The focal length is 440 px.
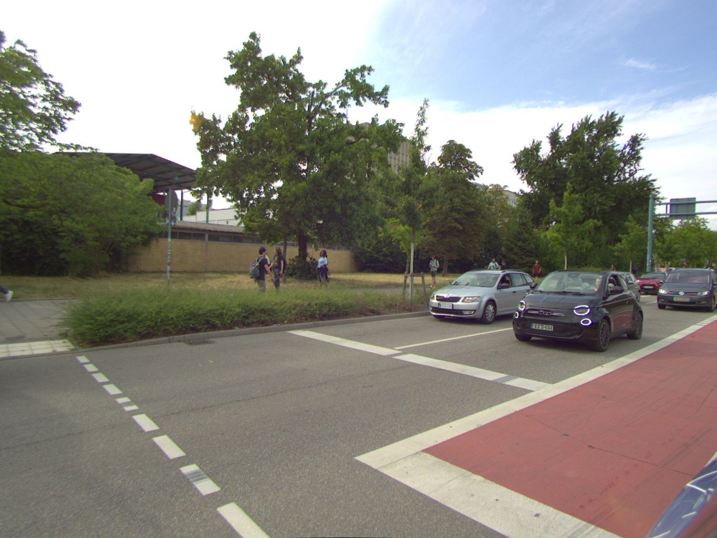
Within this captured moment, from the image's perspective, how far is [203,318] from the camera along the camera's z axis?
9066 mm

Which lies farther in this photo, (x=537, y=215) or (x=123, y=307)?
(x=537, y=215)

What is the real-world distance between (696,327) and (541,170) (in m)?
43.1

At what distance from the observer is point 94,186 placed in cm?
1450

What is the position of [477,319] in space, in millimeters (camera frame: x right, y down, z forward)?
(3322, 1370, 12659)

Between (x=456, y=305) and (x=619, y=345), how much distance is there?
4010 millimetres

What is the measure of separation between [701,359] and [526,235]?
131 ft

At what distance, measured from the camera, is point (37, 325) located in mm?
8578

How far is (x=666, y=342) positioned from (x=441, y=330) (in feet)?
14.7

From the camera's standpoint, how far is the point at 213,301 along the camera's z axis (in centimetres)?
953

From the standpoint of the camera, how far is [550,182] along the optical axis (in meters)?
53.2

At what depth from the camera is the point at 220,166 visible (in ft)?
76.0

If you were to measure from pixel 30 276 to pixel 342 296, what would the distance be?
49.0 feet

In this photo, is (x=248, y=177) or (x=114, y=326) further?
(x=248, y=177)

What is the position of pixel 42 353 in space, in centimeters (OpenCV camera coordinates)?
(-509, 130, 701)

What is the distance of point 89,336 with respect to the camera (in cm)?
768

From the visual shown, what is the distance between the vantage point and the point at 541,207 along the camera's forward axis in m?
51.7

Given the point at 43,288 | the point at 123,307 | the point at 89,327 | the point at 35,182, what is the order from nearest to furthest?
the point at 89,327 < the point at 123,307 < the point at 43,288 < the point at 35,182

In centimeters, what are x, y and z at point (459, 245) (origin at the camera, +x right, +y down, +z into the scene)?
(834, -185, 3734)

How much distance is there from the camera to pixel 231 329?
30.3ft

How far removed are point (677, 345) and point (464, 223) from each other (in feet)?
90.5

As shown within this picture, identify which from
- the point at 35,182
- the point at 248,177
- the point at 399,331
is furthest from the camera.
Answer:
the point at 248,177

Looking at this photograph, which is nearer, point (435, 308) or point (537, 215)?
point (435, 308)
